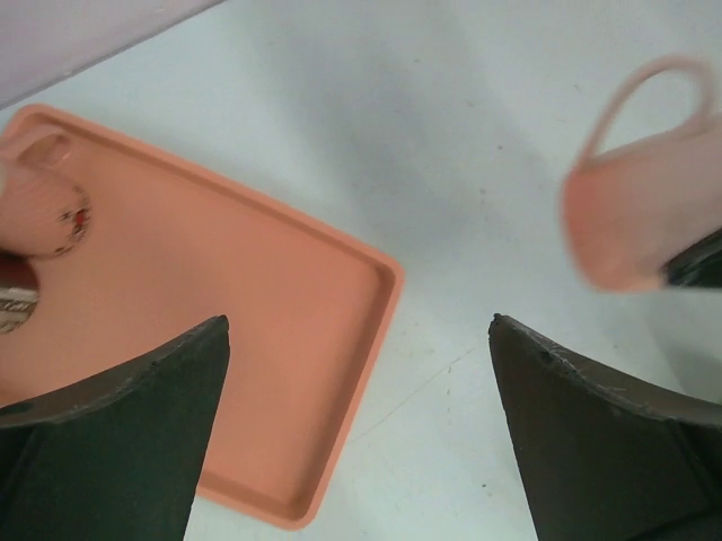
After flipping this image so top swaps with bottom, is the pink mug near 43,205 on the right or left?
left

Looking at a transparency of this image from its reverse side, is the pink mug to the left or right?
right

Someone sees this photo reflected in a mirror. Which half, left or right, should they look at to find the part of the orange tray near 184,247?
right

